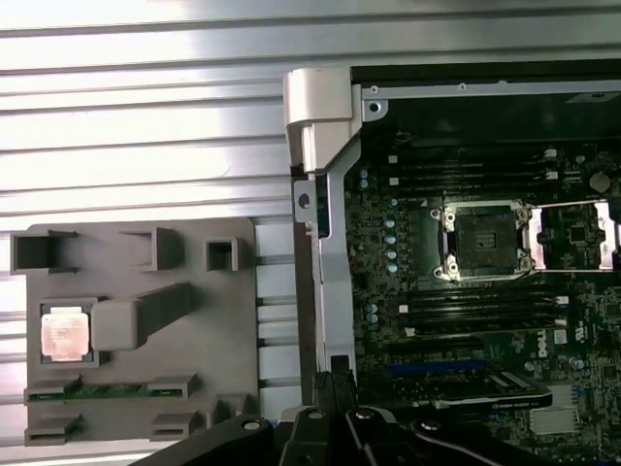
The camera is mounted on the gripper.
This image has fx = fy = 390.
Can you see whether the point at (x=428, y=164) or the point at (x=310, y=422) is farther from the camera?
A: the point at (x=310, y=422) B: the point at (x=428, y=164)
-> B: the point at (x=428, y=164)
what's the real distance the cpu at (x=64, y=333) to the open dark socket at (x=480, y=242)
A: 20.7 centimeters B: 39.5 centimeters
-> B: 39.5 centimeters
what is distance of the open dark socket at (x=480, y=242) to the camera
A: 36.1 centimeters B: 68.9 centimeters
-> A: 36.1 centimeters
Please compare the point at (x=557, y=356) and the point at (x=532, y=114) and say which is nearer to the camera.
A: the point at (x=557, y=356) B: the point at (x=532, y=114)
-> B: the point at (x=532, y=114)
